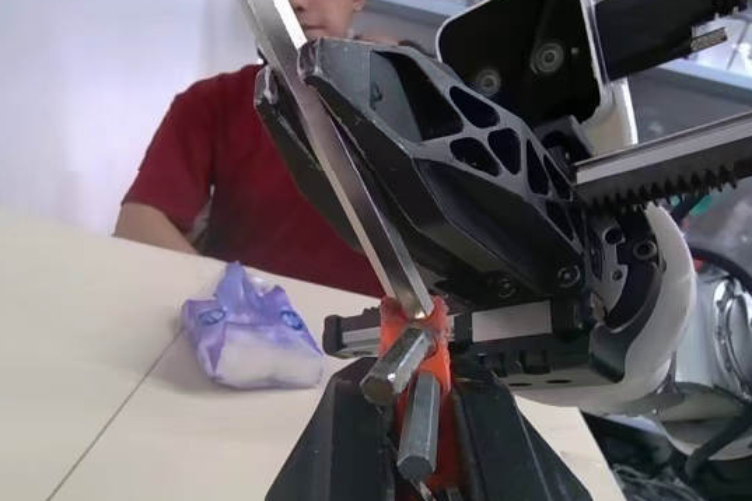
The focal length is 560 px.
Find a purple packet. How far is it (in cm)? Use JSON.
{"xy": [251, 342], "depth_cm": 42.5}
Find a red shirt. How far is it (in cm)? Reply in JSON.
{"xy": [210, 142], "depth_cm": 84.0}
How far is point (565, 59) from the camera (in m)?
0.13
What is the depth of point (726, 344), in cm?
20.8
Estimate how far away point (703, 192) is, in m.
0.11
